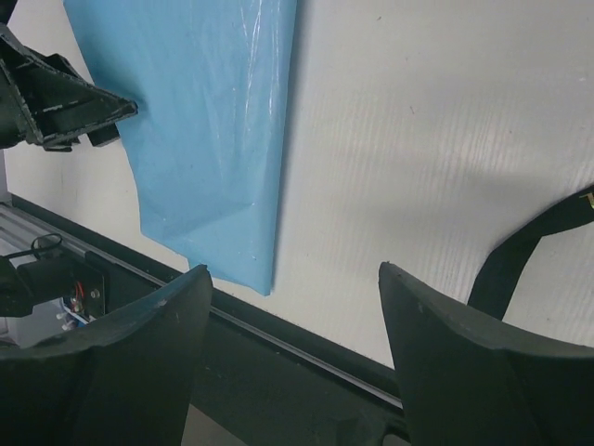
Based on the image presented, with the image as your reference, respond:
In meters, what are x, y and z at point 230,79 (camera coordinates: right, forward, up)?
(-0.054, 0.291, 0.120)

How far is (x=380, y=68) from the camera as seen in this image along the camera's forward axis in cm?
25.7

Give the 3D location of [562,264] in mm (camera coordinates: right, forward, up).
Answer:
(161, 218, -22)

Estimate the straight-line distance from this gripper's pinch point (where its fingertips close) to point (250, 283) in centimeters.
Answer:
19.9

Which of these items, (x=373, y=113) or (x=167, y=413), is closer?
(x=167, y=413)

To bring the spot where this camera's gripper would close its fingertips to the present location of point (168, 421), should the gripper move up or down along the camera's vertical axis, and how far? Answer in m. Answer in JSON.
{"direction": "down", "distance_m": 0.037}

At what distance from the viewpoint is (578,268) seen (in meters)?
0.214

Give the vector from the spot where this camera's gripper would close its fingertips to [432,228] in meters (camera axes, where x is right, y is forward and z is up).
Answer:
(0.097, 0.107, 0.018)

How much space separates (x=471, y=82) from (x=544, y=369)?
22.3 cm

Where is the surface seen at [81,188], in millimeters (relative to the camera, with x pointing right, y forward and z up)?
(-309, 512, 57)

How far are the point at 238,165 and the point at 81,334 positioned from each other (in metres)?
0.241

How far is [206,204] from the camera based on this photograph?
1.092 ft

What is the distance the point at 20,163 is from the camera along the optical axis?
611 millimetres

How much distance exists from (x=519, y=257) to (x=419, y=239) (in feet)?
0.208

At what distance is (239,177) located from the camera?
30.9 centimetres

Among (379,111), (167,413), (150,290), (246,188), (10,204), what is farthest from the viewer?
(10,204)

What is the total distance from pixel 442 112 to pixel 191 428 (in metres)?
0.458

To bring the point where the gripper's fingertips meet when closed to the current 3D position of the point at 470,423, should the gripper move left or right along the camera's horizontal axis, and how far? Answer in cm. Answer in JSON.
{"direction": "right", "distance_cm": 3.7}

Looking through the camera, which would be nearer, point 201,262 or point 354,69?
point 354,69

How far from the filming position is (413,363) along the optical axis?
0.108m

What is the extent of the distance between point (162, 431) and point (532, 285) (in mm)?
229

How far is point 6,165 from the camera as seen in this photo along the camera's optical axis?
644 mm

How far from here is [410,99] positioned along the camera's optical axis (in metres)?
0.249

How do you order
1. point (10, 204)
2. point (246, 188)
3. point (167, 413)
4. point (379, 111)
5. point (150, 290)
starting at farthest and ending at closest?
point (10, 204) → point (150, 290) → point (246, 188) → point (379, 111) → point (167, 413)

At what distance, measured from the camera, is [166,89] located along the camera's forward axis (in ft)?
1.064

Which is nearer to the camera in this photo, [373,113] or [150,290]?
[373,113]

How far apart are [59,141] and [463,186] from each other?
13.17 inches
